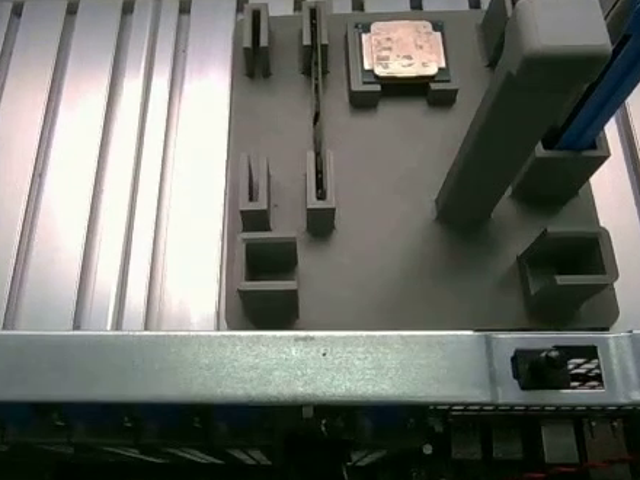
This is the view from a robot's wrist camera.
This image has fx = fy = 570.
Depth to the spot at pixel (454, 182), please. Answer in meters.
roughly 0.302 meters

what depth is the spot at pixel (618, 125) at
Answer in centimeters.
roughly 37.4 centimeters

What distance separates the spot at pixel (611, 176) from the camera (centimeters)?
roughly 35.6 centimeters

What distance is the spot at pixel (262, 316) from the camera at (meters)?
roughly 0.308 meters

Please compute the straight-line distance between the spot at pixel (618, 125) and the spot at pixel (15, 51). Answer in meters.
roughly 0.408 meters

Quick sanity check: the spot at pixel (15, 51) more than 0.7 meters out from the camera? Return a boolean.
false

